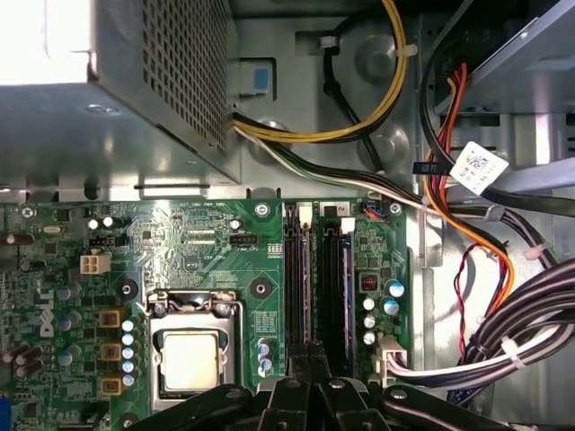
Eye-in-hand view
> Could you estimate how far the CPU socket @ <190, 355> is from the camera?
Depth: 0.190 meters.
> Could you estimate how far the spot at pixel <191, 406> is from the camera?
Depth: 0.099 meters.
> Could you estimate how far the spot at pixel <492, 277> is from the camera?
Depth: 0.207 meters.
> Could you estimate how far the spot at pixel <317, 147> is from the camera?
Depth: 0.201 meters.
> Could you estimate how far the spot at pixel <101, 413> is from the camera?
Depth: 0.195 meters.
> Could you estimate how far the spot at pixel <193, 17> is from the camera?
Depth: 0.115 meters.
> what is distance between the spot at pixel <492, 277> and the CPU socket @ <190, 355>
Best guess: 0.177 meters.
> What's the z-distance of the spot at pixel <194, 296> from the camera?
Roughly 0.195 meters.
